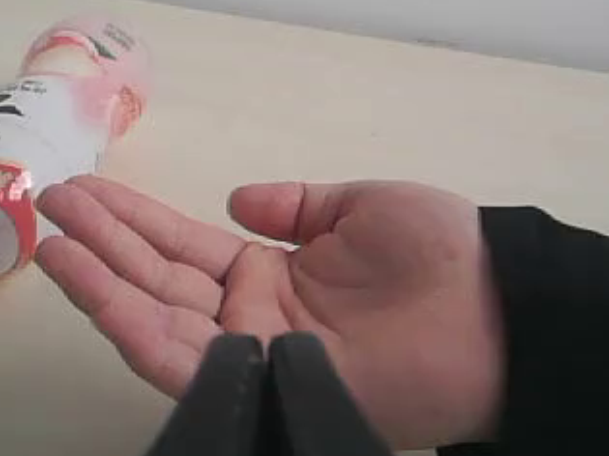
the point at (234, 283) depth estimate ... 27.9 centimetres
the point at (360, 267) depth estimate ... 27.1 centimetres
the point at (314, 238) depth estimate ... 29.5 centimetres
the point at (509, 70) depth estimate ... 65.9 centimetres
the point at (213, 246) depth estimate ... 28.8 centimetres
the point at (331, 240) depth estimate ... 28.0 centimetres
